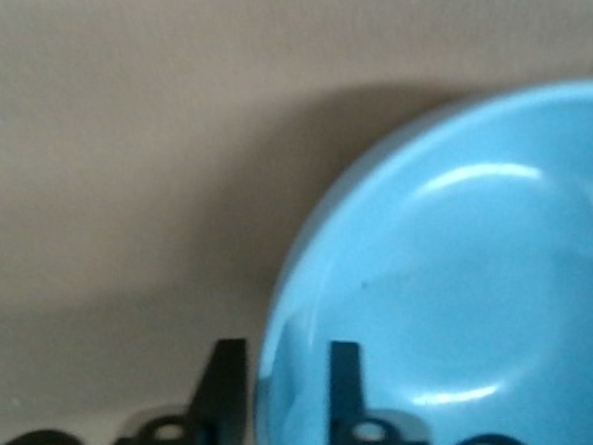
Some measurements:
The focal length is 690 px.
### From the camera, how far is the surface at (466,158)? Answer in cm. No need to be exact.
17 centimetres

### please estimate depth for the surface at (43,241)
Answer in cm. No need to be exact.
17 centimetres

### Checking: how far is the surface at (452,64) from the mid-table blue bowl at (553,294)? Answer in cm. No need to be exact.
7 centimetres

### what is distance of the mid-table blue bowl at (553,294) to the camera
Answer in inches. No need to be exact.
7 inches

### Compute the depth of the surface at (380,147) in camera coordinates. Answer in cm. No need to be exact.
17 centimetres

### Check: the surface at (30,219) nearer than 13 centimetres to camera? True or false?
false

